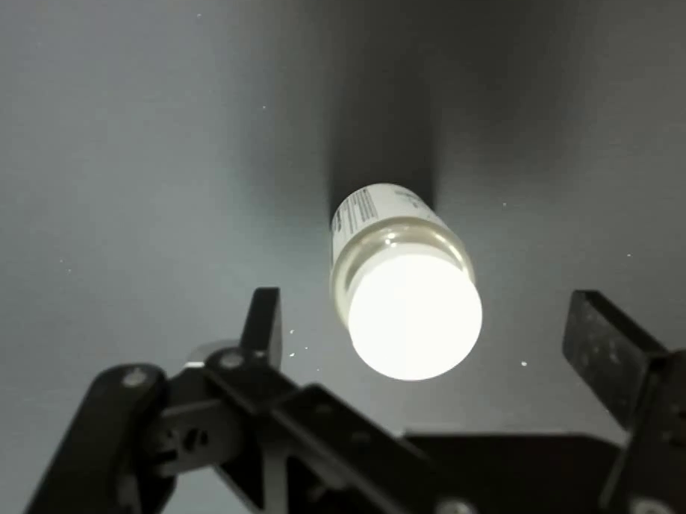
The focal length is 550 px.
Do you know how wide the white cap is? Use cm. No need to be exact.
4 centimeters
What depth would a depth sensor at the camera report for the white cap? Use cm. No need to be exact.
17 centimeters
